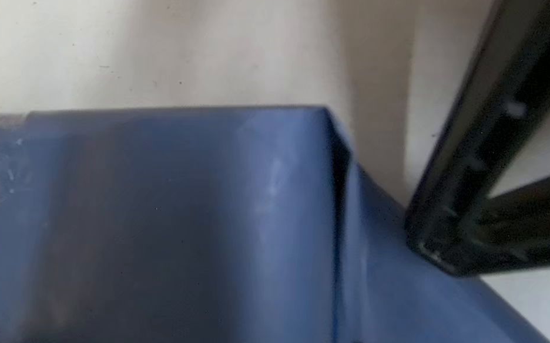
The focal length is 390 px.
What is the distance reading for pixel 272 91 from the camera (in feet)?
0.509

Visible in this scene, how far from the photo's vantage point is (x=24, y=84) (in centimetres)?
18.9

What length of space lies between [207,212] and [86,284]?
3.2 centimetres

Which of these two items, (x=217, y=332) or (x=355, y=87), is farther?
(x=355, y=87)

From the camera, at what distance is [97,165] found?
78 millimetres

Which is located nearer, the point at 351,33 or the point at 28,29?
the point at 351,33

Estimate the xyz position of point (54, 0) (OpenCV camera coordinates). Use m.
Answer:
(-0.121, -0.090, 0.190)

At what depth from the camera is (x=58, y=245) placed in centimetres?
8.0

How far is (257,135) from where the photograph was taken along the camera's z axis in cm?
7.0

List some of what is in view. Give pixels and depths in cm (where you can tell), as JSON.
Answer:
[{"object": "clear tape strip", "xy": [1, 165]}, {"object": "paper", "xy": [157, 220], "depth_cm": 7.3}]

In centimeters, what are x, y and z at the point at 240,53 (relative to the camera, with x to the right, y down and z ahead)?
(-1.5, -4.6, 16.0)

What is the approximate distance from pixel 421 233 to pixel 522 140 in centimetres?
3.4

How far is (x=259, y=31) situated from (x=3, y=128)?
10.5 cm

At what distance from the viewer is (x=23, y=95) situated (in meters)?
0.188

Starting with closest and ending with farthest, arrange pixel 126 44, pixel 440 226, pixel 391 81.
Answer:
pixel 440 226
pixel 391 81
pixel 126 44

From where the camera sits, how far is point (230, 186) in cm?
7.0

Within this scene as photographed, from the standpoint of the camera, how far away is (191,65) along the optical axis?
0.540 feet

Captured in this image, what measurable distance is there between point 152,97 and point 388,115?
0.309ft
